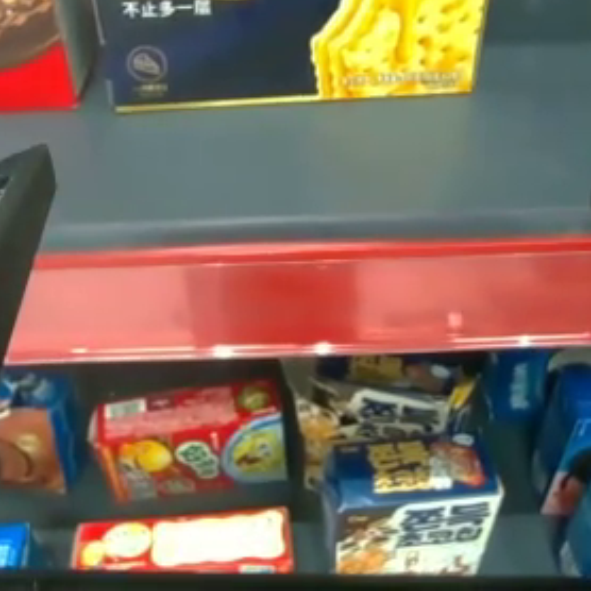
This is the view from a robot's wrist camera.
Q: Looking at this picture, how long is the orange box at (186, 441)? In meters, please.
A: 0.140 m.
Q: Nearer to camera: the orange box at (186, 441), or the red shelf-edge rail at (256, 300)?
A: The red shelf-edge rail.
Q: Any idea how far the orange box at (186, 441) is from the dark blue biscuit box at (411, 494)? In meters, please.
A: 0.186 m.
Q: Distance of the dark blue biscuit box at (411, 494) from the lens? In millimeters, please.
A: 399 mm.
